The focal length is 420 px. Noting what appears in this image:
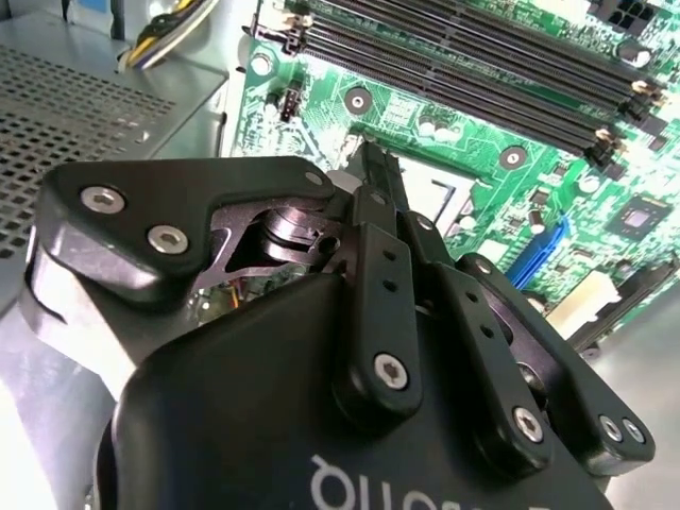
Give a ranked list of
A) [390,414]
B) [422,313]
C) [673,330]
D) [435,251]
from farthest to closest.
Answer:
[673,330]
[435,251]
[422,313]
[390,414]

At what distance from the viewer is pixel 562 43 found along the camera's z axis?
157mm

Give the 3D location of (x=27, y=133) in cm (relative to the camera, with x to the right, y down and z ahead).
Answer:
(-9.2, -3.6, 12.3)

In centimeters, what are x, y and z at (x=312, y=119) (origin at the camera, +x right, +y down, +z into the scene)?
(-1.1, -6.1, 19.1)

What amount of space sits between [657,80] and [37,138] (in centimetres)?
21.6

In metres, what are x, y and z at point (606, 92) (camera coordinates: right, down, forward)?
(0.106, -0.063, 0.164)

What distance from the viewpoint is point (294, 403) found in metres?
0.07

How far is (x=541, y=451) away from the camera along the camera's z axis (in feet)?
0.23

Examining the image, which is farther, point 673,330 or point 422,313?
point 673,330

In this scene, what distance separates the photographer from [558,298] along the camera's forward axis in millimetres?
244

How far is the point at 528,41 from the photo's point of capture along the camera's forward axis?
157 millimetres

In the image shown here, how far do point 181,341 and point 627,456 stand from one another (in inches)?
3.60

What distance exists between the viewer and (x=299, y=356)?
0.240 feet

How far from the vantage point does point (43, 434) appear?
114 mm

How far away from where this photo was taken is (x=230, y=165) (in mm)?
105

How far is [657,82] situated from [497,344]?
13.8 centimetres

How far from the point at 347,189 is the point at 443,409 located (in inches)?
3.24

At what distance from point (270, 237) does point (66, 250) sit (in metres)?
0.06

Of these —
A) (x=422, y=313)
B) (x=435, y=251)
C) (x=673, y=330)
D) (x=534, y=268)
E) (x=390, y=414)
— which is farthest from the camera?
(x=673, y=330)

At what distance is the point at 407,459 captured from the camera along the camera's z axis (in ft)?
0.22

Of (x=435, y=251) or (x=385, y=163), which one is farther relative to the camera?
(x=385, y=163)

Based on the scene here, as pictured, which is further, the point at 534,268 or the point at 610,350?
the point at 610,350

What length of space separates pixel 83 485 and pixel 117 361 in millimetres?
136
